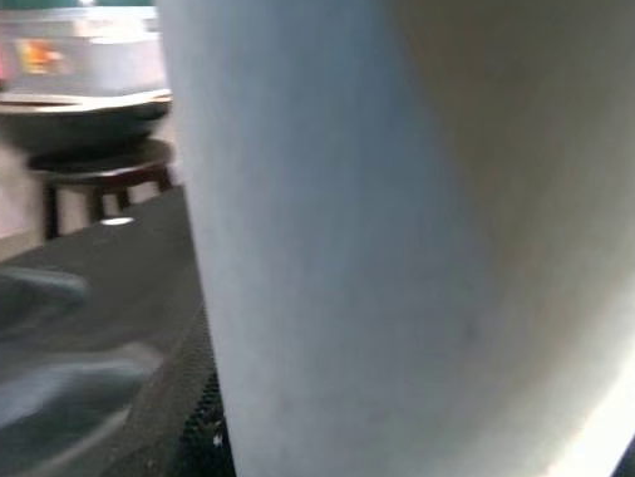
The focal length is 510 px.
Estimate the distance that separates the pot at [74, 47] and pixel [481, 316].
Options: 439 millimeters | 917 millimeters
917 millimeters
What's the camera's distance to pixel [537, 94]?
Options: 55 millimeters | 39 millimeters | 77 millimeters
39 millimeters
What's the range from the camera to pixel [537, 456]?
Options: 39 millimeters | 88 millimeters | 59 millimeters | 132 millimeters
59 millimeters
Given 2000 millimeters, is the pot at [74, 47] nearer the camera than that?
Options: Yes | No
Yes
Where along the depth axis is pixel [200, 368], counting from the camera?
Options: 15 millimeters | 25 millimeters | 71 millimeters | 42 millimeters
71 millimeters
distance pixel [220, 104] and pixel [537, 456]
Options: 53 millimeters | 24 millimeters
53 millimeters
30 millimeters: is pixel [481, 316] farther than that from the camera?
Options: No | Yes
Yes
